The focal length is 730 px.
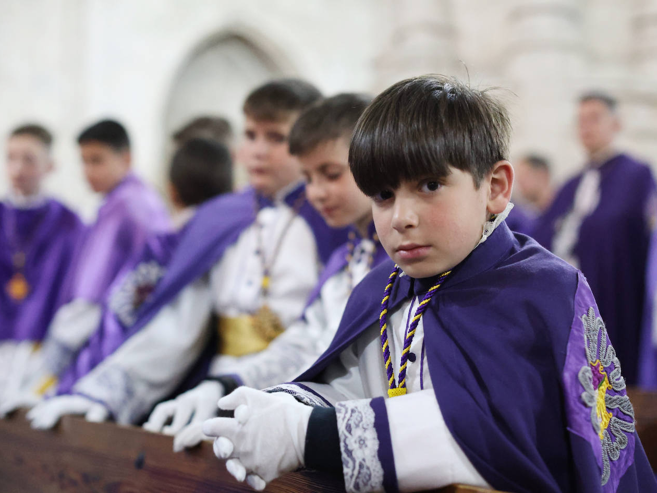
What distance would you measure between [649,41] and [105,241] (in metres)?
5.87

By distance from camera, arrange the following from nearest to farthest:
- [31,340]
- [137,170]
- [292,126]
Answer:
[292,126]
[31,340]
[137,170]

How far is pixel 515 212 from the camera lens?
4.27 meters

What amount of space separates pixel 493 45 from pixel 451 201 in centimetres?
694

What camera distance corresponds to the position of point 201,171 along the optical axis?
10.5ft

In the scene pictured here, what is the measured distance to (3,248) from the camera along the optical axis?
162 inches

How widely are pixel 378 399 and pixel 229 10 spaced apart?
25.0 feet

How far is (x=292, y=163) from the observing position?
2495mm

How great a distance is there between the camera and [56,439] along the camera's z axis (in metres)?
2.12

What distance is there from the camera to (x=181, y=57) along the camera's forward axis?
7732 mm

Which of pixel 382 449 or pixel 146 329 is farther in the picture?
pixel 146 329

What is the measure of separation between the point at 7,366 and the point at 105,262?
1128mm

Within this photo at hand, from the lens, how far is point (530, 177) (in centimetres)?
591

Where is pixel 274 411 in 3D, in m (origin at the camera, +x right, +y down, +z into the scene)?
(-0.09, 0.26, 1.15)

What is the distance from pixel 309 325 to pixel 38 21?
5.74m

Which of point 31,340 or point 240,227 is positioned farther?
point 31,340

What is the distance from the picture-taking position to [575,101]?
22.1 ft

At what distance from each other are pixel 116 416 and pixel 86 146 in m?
1.85

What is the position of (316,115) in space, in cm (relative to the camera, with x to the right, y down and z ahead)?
(-3, -36, 197)

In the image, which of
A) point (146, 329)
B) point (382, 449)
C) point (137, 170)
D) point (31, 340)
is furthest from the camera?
point (137, 170)

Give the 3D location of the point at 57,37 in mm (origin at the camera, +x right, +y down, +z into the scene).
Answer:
(-2515, -1941, 6730)

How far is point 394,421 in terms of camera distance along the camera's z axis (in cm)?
114

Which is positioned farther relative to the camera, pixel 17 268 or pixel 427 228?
pixel 17 268
